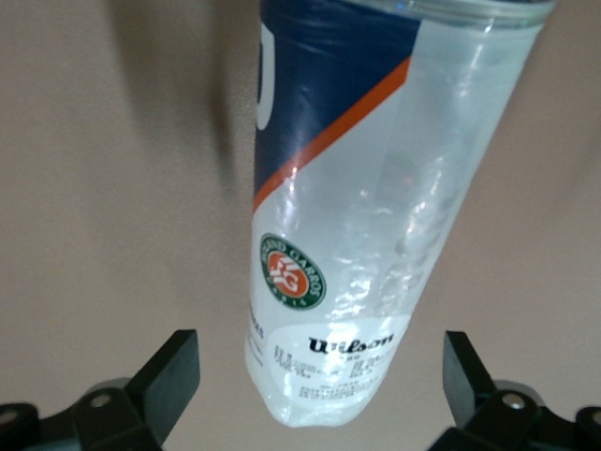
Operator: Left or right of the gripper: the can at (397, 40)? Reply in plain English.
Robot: With the gripper as reference, the can at (397, 40) sits to the right.
